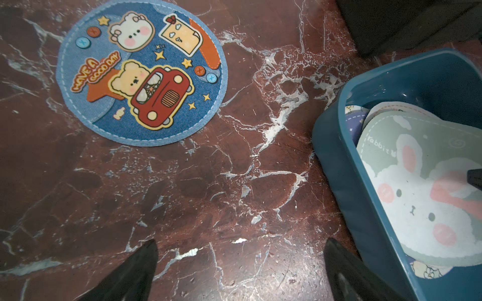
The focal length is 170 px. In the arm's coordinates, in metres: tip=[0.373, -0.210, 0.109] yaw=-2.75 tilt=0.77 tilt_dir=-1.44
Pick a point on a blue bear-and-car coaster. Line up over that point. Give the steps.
Blue bear-and-car coaster: pixel (141, 75)
Going straight down, the gripper lands at: (219, 223)
Error right in the image ≈ -0.095 m
Error up in the image ≈ 0.153 m
Image right, in the arm's axes = (cos(yaw), sin(yaw)) = (cos(-2.75), sin(-2.75)) = (-0.924, -0.382)
Image up, in the arm's axes = (-sin(yaw), cos(yaw)) = (0.382, -0.924)
Move = error right × image right + error up × image up = -0.095 × (-0.924, -0.382) + 0.153 × (0.382, -0.924) = (0.146, -0.105) m
Goal = tip + move = (0.373, -0.210) + (0.146, -0.105) = (0.519, -0.315) m
Length of the move = √(0.146² + (-0.105)²) = 0.180 m
Lined up already (within 0.02 m)? 0.180 ≥ 0.02, so no
